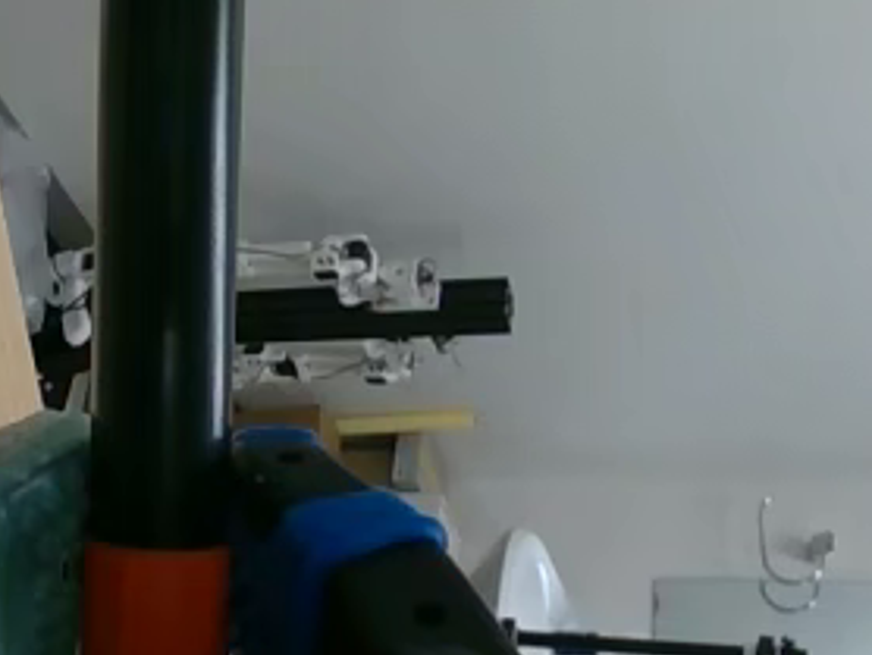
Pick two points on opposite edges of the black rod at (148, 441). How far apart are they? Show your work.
Actual span ≈ 1.2 cm
Edges: (92, 440), (227, 443)
Apparent span = √((227 − 92)² + (443 − 440)²) = 135 px
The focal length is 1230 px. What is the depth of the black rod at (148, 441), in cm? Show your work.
Depth = focal length × actual span ÷ apparent span = 1230 × 1.2 ÷ 135 = 10.9 cm
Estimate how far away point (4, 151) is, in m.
1.683
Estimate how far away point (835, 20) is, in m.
1.315
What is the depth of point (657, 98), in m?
1.468
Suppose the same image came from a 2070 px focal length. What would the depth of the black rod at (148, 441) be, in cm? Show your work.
Depth = focal length × actual span ÷ apparent span = 2070 × 1.2 ÷ 135 = 18.4 cm
